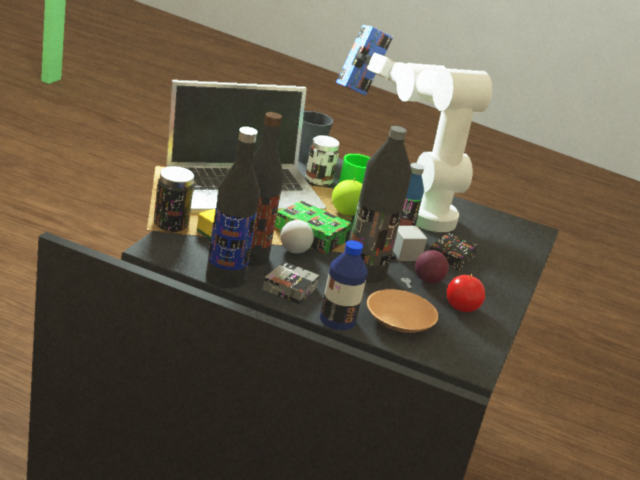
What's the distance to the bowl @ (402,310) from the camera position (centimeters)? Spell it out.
One hundred eighty-one centimetres.
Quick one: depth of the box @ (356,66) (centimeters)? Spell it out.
Two hundred forty-eight centimetres.
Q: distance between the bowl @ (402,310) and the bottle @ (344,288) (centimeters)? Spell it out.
Eighteen centimetres.
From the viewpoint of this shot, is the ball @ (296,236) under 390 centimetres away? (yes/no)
Yes.
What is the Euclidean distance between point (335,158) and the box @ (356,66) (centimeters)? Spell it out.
Thirty-six centimetres.
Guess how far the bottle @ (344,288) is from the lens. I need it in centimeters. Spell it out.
One hundred sixty-eight centimetres.
